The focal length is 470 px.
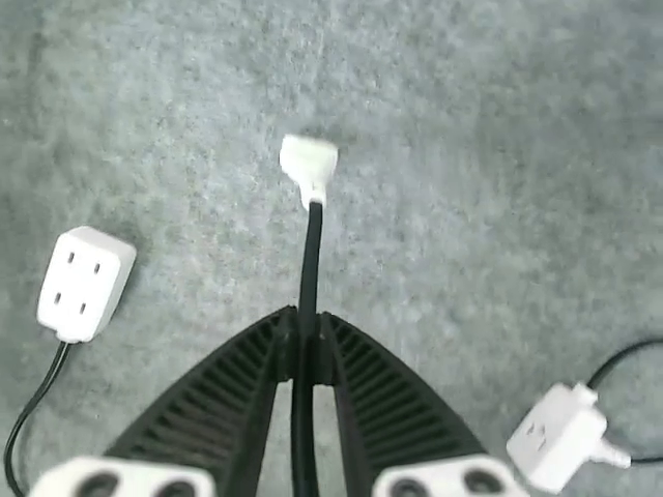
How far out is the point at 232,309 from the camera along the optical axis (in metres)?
0.241

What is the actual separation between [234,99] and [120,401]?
17.1cm

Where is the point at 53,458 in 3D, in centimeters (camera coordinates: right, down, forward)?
(-16.2, 11.8, 26.2)

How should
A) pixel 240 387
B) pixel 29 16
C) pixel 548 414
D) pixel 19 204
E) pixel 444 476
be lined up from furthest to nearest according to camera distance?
pixel 548 414 → pixel 19 204 → pixel 29 16 → pixel 240 387 → pixel 444 476

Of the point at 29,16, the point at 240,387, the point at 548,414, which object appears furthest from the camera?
the point at 548,414

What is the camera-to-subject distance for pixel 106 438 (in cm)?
26.0

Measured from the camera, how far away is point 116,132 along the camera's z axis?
21.6cm

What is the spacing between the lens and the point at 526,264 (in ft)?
0.782

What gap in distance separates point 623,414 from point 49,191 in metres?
0.324

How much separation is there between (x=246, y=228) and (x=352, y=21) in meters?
0.107

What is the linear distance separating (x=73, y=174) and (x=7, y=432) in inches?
6.01

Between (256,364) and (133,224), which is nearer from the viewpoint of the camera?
(256,364)

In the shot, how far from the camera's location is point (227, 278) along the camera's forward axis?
237 mm

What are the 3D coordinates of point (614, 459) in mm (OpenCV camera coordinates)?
(152, 117, 261)

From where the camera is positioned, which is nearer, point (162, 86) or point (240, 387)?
point (240, 387)

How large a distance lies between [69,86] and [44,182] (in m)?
0.047

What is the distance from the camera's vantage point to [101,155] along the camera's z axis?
21.9 centimetres

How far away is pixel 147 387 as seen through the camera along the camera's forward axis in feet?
0.827

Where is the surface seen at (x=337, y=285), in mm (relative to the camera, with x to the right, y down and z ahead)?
(-3, 19, 239)

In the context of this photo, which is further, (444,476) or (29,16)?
(29,16)

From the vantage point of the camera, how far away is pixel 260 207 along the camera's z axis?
0.747 feet

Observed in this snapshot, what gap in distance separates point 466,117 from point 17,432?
11.31 inches

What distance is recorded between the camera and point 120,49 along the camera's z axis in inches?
8.16
